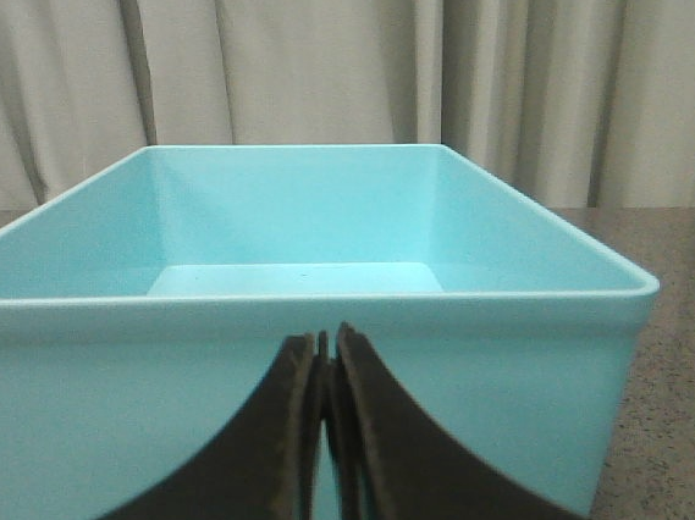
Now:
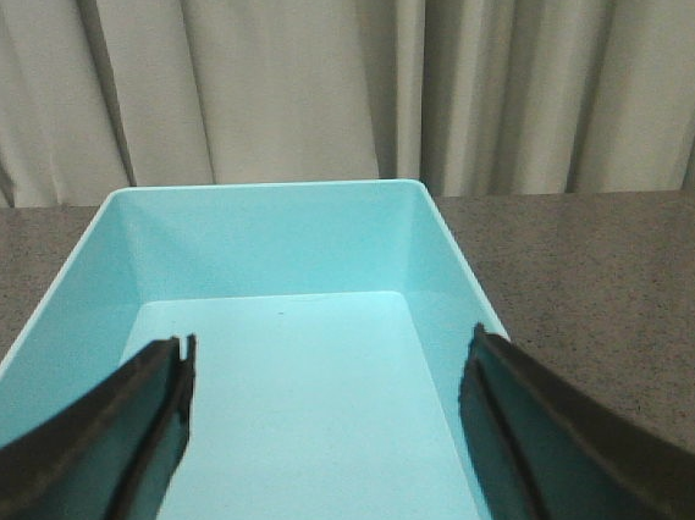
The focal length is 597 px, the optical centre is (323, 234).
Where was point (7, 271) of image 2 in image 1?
hidden
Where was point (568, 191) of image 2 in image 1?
[590, 204]
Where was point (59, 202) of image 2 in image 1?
hidden
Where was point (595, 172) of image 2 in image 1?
[617, 184]
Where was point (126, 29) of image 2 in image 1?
[164, 31]
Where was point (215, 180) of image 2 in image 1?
hidden
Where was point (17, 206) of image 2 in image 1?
hidden
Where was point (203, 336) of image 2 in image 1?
[226, 291]
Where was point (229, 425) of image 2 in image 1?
hidden
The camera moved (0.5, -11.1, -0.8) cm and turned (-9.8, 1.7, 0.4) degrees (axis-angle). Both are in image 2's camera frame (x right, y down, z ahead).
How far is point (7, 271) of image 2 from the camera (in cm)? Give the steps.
Same point in image 1: hidden, so can't triangulate
Depth ≈ 54.9 cm
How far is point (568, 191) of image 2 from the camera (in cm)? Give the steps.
Same point in image 1: (590, 204)
Lens distortion: small
With the camera's turn undone = (590, 204) rotated by (9.8, -1.7, -0.4) degrees = (574, 99)
Parallax in y = 99 − 191 = -92 px
Pixels from centre = 99 − 234 = -135 px
Depth = (focal length × move down − pixels from centre × move ahead) ÷ parallax = (597 × (-11.1) − (-135) × (-0.8)) ÷ (-92) = (-6626.7 − 108) ÷ (-92) = -6734.7 ÷ (-92) = 73.2 cm
